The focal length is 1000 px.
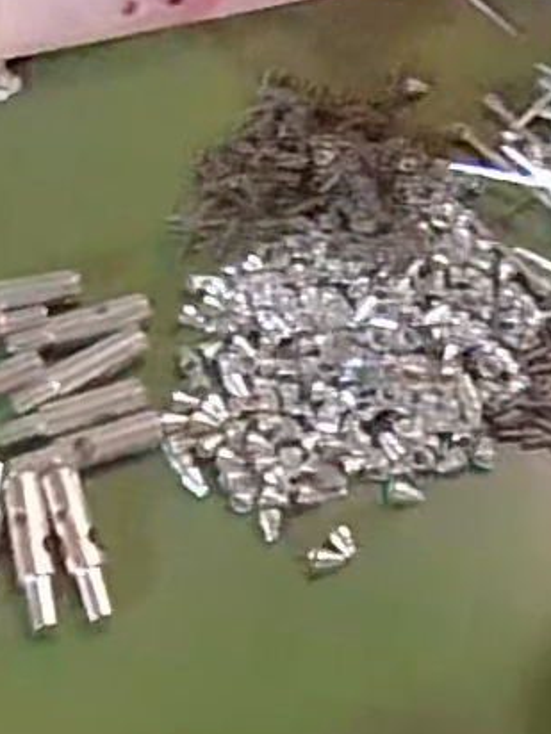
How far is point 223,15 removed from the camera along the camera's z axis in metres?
0.438

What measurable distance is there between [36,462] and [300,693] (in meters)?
0.110

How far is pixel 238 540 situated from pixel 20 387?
9.2 cm

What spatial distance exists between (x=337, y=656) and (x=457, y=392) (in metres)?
0.096

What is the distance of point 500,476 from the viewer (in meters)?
0.336

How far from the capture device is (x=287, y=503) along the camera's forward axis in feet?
1.076

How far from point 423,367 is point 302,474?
0.186 feet

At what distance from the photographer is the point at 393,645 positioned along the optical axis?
1.029 ft

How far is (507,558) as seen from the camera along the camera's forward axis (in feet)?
1.060

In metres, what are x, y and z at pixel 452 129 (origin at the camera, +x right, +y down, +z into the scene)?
(0.072, -0.097, 0.409)

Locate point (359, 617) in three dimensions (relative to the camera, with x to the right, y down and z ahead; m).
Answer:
(0.025, 0.077, 0.317)

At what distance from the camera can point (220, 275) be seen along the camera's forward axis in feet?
1.220

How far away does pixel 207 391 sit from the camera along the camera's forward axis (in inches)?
13.70

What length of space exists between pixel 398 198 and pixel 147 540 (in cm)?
15.9

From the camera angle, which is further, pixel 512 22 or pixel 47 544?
pixel 512 22

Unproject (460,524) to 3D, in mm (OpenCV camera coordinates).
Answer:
(59, 50, 328)

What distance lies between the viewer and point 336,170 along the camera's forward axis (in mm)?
379

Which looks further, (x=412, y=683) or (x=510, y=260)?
(x=510, y=260)

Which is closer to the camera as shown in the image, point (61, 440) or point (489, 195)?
point (61, 440)

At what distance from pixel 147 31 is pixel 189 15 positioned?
0.020m

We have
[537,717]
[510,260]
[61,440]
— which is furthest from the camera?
[510,260]

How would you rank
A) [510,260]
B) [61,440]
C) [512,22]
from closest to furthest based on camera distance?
[61,440] → [510,260] → [512,22]

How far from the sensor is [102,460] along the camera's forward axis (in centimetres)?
33.1
